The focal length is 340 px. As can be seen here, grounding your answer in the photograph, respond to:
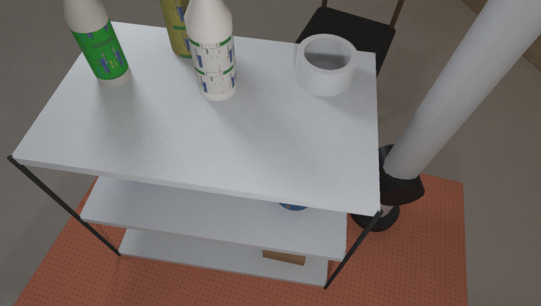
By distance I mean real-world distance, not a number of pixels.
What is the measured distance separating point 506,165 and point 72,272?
82.22 inches

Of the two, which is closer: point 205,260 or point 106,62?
point 106,62

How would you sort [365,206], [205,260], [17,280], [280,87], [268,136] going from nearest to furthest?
[365,206] < [268,136] < [280,87] < [205,260] < [17,280]

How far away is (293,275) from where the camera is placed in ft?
2.69

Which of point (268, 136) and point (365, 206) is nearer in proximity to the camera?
point (365, 206)

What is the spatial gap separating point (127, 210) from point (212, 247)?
0.846ft

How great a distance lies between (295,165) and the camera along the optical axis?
48.4 centimetres

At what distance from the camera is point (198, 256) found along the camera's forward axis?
839 millimetres

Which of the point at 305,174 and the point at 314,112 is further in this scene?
the point at 314,112

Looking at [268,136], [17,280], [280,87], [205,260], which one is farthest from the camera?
[17,280]

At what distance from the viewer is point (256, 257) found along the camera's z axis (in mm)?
842

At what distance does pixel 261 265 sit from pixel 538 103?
7.348ft

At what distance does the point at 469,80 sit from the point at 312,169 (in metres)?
0.26

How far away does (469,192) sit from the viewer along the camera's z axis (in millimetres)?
1792

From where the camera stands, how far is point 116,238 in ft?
2.88

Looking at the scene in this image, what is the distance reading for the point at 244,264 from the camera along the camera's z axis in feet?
2.73

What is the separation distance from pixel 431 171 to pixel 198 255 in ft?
4.82

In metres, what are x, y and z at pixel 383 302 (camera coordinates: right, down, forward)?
(0.268, 0.354, 0.809)

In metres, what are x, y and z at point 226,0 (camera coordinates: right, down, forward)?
(-0.346, -1.188, 2.668)

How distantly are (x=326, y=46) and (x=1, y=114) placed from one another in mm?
2183

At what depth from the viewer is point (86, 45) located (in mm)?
489

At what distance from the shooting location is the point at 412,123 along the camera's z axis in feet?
2.05

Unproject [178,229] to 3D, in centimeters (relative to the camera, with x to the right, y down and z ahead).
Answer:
(-17.6, 14.6, 65.2)
